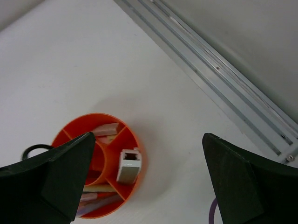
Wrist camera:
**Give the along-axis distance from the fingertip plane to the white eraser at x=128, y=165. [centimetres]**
It's 2.2 cm.

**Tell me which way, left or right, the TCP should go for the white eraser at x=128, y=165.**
Easy: left.

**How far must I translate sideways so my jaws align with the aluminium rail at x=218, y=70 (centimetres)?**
Roughly 15.6 cm to the right for the aluminium rail at x=218, y=70.

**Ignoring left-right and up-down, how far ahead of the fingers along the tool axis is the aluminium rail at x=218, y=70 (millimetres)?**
252 mm or so.

